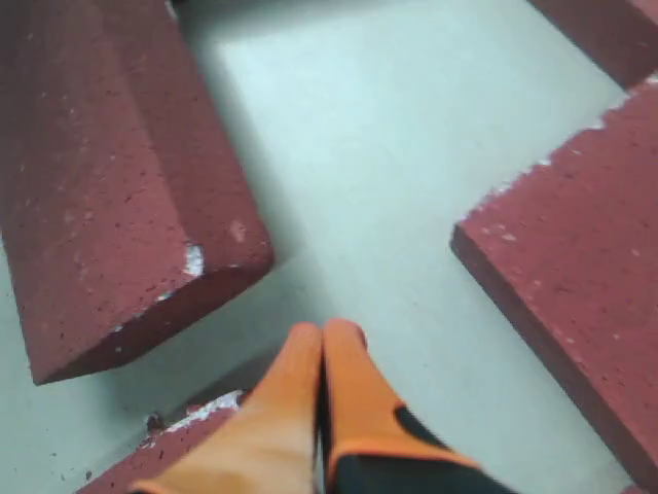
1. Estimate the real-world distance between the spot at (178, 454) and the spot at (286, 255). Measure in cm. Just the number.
10.9
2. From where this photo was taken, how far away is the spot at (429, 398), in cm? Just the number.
24.1
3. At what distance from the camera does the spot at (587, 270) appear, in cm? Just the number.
20.0
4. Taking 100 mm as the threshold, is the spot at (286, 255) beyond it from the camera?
Yes
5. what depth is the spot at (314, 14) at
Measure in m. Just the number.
0.315
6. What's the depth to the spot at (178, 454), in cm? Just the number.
20.5
